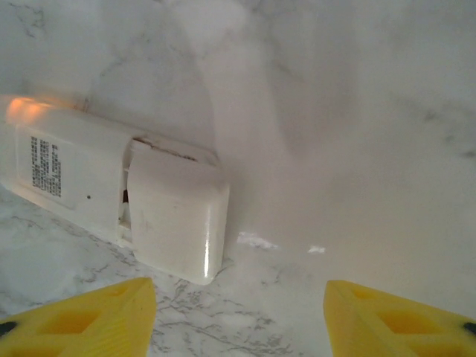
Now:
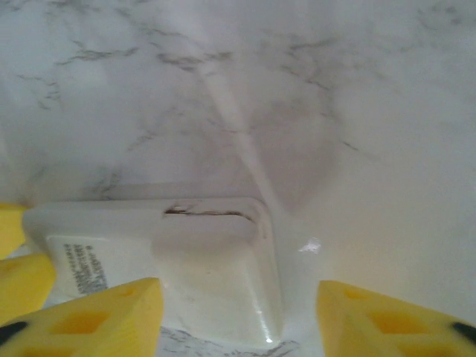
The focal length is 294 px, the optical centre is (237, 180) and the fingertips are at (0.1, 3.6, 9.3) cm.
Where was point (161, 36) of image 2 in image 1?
out of view
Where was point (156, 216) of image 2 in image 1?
[125, 139]
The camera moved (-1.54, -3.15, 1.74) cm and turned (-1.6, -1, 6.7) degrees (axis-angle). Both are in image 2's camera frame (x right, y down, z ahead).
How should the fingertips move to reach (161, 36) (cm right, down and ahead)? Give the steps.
Same point in image 1: out of view, so can't triangulate
Depth: about 10.4 cm
Right of the camera = (x - centre x) * depth / focal length = (161 - 237) * 10.4 / 294 = -2.7 cm
Down from the camera = (y - centre y) * depth / focal length = (36 - 180) * 10.4 / 294 = -5.1 cm
Offset = (right, down, depth) - fingertips = (-2.7, -5.1, 10.4) - (0.1, 3.6, 9.3) = (-2.8, -8.7, 1.1) cm
If I closed now, would that point be between the fingertips? no
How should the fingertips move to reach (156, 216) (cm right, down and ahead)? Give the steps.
Same point in image 1: (125, 139)
Lens distortion: small
Corrected for the turn = (125, 139) rotated by (1.6, 1, -6.7) degrees = (126, 144)
Parallax in y = 144 - 216 = -72 px
Pixels from centre = 144 - 180 = -36 px
Depth = (focal length * move down - pixels from centre * move ahead) / parallax = (294 * (-3.15) - (-36) * 1.74) / (-72) = (-926.1 - (-62.64)) / (-72) = -863.46 / (-72) = 12.0 cm
Right of the camera = (x - centre x) * depth / focal length = (156 - 237) * 12.0 / 294 = -3.3 cm
Down from the camera = (y - centre y) * depth / focal length = (216 - 180) * 12.0 / 294 = 1.5 cm
Offset = (right, down, depth) - fingertips = (-3.3, 1.5, 12.0) - (0.1, 3.6, 9.3) = (-3.4, -2.1, 2.7) cm
If I closed now, would that point be between the fingertips? no
